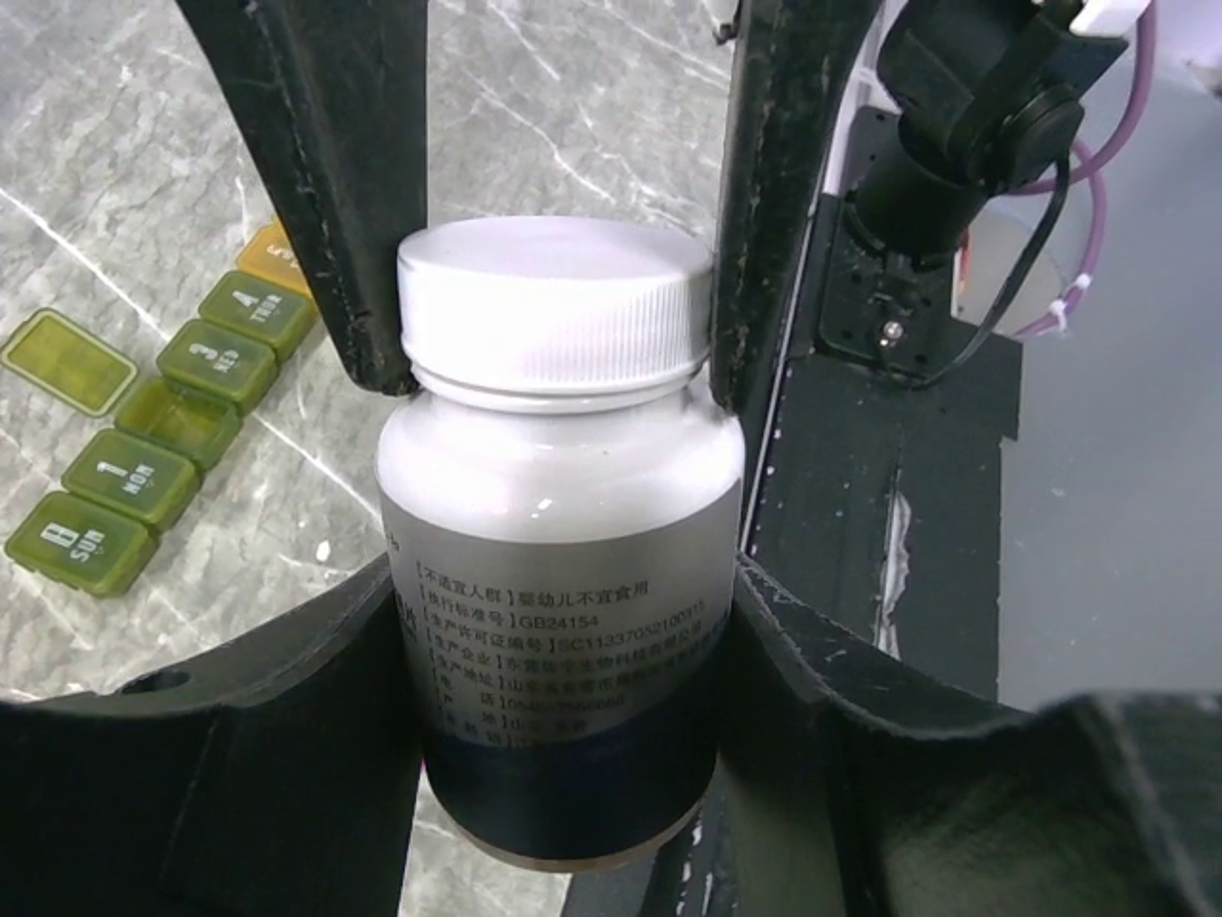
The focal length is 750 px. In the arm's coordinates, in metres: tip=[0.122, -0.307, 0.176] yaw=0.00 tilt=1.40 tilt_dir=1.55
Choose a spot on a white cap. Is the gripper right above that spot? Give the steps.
White cap: pixel (520, 304)
Spot straight below the gripper: (578, 552)
Error right in the image: about -0.014 m
Error up in the image: about -0.006 m, ignoring height (the point only appears above the landing spot because of the viewpoint)
Image right, in the arm's axes = (cos(yaw), sin(yaw)) = (cos(0.00), sin(0.00)) = (1.000, 0.000)
Image up, in the arm's axes = (-sin(yaw), cos(yaw)) = (0.000, 1.000)
Move = error right * image right + error up * image up = -0.014 * (1.000, 0.000) + (-0.006) * (0.000, 1.000) = (-0.014, -0.006) m
New position = tip + move = (0.122, -0.307) + (-0.014, -0.006) = (0.108, -0.313) m
Distance to move = sqrt((-0.014)^2 + (-0.006)^2) = 0.015 m
Lined up (within 0.02 m)? 0.015 < 0.02, so yes
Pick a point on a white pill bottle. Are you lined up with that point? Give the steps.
White pill bottle: pixel (562, 467)
Spot straight below the gripper: (578, 552)
Error right in the image: about -0.008 m
Error up in the image: about -0.017 m, ignoring height (the point only appears above the landing spot because of the viewpoint)
Image right, in the arm's axes = (cos(yaw), sin(yaw)) = (cos(0.00), sin(0.00)) = (1.000, 0.000)
Image up, in the arm's axes = (-sin(yaw), cos(yaw)) = (0.000, 1.000)
Move = error right * image right + error up * image up = -0.008 * (1.000, 0.000) + (-0.017) * (0.000, 1.000) = (-0.008, -0.017) m
New position = tip + move = (0.122, -0.307) + (-0.008, -0.017) = (0.114, -0.324) m
Distance to move = sqrt((-0.008)^2 + (-0.017)^2) = 0.019 m
Lined up (within 0.02 m)? 0.019 < 0.02, so yes
